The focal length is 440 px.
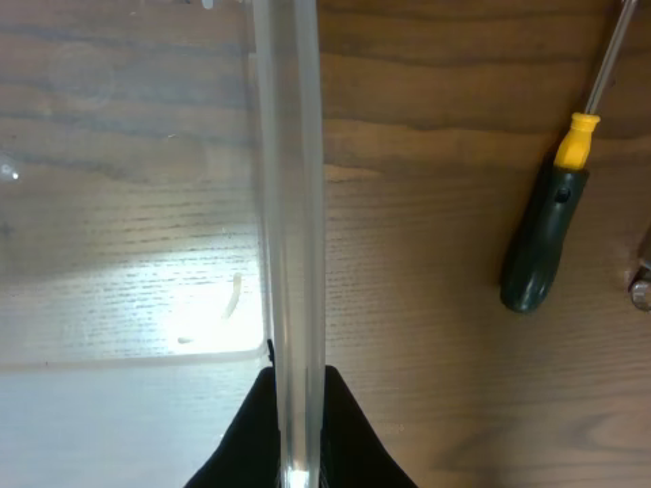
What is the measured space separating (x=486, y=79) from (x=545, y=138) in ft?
0.14

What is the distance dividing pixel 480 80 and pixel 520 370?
0.18 meters

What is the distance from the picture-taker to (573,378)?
0.29 metres

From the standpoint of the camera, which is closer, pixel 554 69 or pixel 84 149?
pixel 84 149

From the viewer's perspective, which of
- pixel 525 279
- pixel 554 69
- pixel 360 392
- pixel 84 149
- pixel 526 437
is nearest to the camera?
pixel 84 149

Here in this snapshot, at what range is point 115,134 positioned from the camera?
0.17 metres

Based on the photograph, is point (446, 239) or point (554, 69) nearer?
point (554, 69)

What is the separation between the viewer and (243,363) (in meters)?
0.24

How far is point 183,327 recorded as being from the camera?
0.22 m

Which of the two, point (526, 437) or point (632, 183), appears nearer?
point (632, 183)

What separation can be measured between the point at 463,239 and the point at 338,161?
78 millimetres

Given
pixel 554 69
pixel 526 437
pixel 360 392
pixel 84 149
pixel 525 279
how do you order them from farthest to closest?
pixel 526 437
pixel 360 392
pixel 525 279
pixel 554 69
pixel 84 149

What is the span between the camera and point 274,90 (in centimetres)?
17.3

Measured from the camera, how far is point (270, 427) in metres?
0.07

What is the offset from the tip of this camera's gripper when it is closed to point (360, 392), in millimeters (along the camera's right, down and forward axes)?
(27, 54, 169)

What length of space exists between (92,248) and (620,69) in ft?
0.80

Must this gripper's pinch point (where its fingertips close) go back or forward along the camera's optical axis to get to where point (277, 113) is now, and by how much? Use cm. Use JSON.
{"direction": "forward", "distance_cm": 8.2}

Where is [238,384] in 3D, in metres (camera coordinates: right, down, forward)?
(-0.049, 0.078, 0.243)

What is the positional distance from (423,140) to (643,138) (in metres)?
0.11

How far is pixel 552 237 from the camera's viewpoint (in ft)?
0.69

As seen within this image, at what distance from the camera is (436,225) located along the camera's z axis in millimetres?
218

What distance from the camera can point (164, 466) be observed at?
0.26 m

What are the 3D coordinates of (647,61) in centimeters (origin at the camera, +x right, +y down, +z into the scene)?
(13.8, -7.9, 19.8)

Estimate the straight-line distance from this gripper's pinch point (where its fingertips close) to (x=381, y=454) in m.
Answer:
0.04

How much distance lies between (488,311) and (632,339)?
0.11 metres

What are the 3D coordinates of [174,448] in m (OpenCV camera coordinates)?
(-0.091, 0.123, 0.258)

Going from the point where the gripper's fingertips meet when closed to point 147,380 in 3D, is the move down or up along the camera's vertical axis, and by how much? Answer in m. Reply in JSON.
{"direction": "down", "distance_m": 0.039}
